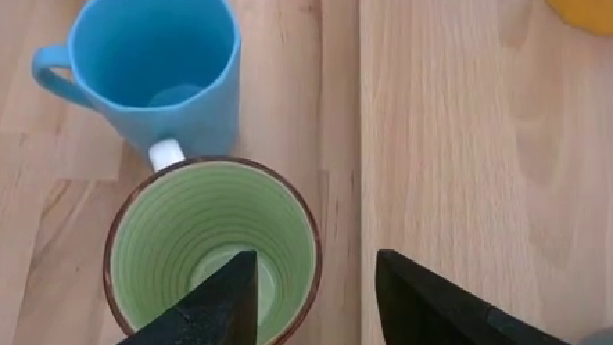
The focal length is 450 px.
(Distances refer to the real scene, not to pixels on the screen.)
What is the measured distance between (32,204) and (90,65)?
11.6 centimetres

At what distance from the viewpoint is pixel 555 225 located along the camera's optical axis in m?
0.258

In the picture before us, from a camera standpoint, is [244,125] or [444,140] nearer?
[444,140]

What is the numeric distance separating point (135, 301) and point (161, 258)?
0.110 ft

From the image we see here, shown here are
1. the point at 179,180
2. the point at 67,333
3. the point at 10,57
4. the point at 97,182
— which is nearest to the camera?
the point at 179,180

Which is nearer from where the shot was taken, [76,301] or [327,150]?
[76,301]

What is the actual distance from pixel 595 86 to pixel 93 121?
33.8cm

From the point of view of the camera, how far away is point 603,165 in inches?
10.78

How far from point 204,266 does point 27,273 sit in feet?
0.382

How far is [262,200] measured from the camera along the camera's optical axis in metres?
0.207

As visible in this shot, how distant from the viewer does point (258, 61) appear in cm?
34.5

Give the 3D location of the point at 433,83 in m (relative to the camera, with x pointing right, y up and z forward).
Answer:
(0.079, 0.056, 0.290)

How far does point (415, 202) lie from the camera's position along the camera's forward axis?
258 millimetres

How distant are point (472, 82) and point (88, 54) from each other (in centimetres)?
22.8

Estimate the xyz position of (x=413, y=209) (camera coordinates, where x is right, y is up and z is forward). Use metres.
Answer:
(0.060, -0.021, 0.256)

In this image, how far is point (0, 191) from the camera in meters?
0.291

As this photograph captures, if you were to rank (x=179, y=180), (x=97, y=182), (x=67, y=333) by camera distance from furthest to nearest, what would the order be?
(x=97, y=182) → (x=67, y=333) → (x=179, y=180)

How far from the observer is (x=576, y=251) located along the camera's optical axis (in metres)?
0.252

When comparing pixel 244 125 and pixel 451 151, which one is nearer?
pixel 451 151

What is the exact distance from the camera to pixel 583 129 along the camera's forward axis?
0.283 metres

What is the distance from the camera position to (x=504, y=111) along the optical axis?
0.285m

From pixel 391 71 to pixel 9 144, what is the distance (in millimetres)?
268

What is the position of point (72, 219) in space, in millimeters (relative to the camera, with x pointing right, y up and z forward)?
(-155, -31, 286)
